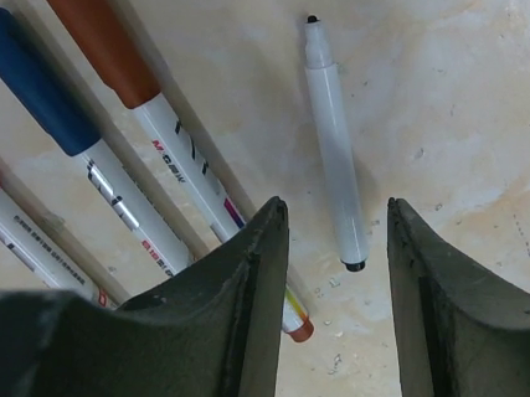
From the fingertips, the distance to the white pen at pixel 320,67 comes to 4 centimetres.
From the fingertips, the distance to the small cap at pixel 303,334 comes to 5 centimetres.
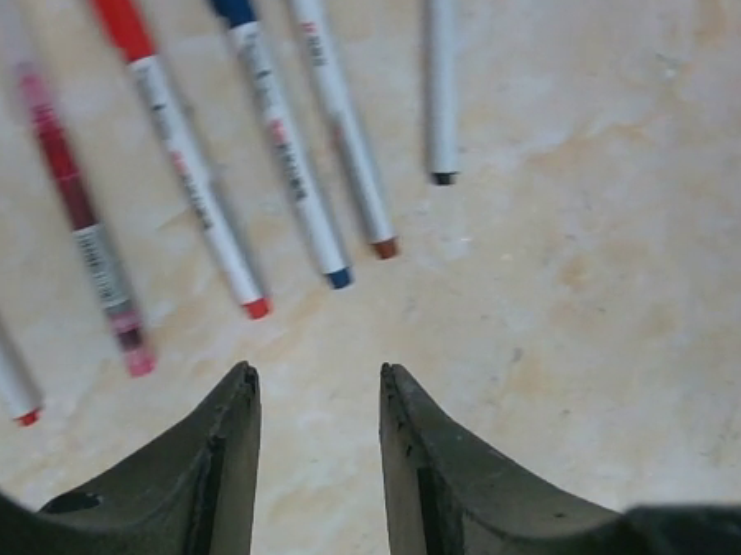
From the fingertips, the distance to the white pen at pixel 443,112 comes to 14 centimetres.
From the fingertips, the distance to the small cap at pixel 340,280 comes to 10 centimetres.
